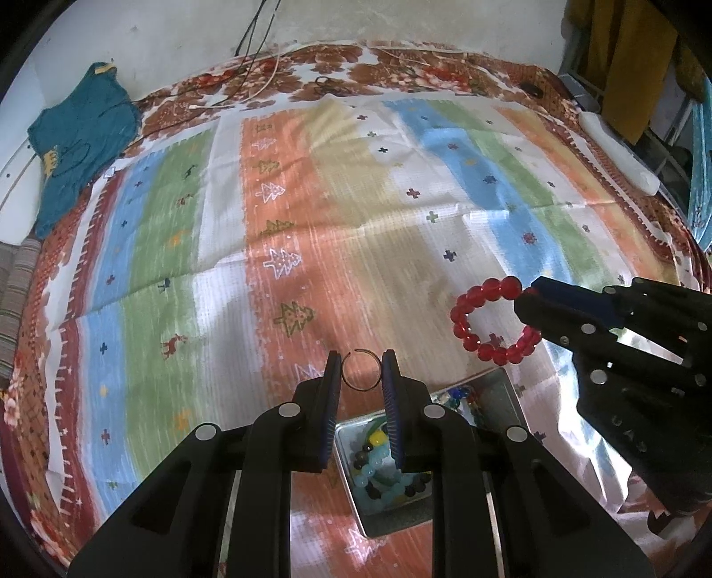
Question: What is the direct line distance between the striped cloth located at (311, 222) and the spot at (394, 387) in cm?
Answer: 27.5

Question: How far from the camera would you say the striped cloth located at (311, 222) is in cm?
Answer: 32.9

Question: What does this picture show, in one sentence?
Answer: Black robotic grippers are working over a surface covered with a colourful striped cloth, with a metal tray of beaded items and a red beaded bracelet in view.

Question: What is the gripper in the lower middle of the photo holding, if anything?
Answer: A thin metal ring

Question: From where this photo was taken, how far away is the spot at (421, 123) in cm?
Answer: 46.6

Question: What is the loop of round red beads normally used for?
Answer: It is normally worn around the wrist as jewellery.

